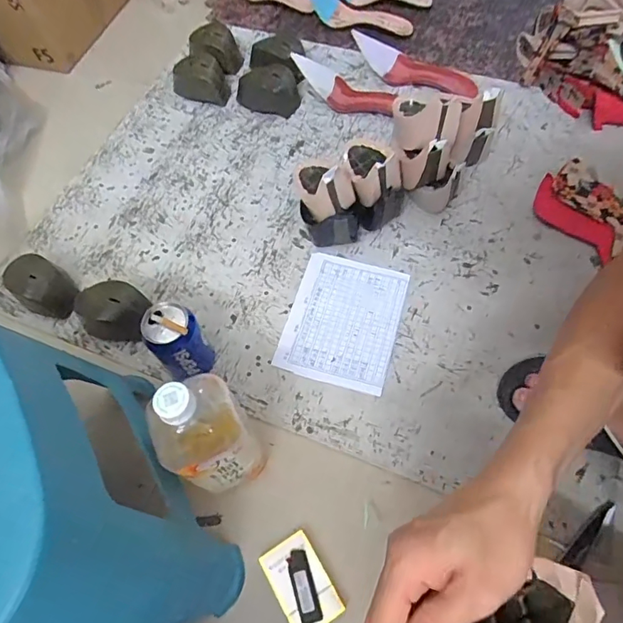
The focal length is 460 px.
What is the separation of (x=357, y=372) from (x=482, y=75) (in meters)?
0.655

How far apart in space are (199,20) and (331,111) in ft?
1.421

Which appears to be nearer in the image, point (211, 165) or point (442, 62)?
point (211, 165)

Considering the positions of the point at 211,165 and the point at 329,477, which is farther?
the point at 211,165

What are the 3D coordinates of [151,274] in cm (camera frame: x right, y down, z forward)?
(-24.2, -5.7, 70.5)

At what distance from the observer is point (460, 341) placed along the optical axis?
0.627 meters

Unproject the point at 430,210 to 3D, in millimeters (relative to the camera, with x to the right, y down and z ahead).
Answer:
(186, -159, 728)

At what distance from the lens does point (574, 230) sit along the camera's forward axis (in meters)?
0.704

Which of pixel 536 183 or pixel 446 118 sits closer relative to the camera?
pixel 446 118

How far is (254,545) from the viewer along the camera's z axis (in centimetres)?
53.4

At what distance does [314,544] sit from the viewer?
20.88 inches

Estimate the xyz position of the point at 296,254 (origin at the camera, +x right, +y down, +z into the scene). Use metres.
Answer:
(-0.023, -0.086, 0.704)

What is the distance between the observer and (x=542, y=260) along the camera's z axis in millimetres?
677

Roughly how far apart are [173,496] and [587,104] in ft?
2.939

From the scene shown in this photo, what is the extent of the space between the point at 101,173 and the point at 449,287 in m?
0.617

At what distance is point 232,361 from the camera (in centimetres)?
62.8

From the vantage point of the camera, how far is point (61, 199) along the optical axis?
793mm

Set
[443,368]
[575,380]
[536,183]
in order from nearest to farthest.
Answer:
[575,380], [443,368], [536,183]

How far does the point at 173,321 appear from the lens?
0.538 meters

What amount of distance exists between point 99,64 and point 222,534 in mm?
987

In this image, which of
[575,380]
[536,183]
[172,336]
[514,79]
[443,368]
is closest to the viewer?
[575,380]

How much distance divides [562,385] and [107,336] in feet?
1.854

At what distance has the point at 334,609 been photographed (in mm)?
470
